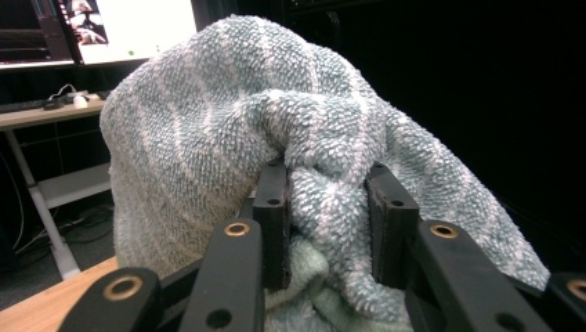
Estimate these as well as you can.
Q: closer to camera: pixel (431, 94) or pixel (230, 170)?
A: pixel (230, 170)
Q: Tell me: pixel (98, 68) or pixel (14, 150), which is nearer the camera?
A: pixel (14, 150)
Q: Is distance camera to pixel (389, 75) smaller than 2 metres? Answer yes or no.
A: yes
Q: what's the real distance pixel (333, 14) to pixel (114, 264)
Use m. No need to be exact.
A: around 1.2 metres
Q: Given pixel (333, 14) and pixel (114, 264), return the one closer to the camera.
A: pixel (114, 264)
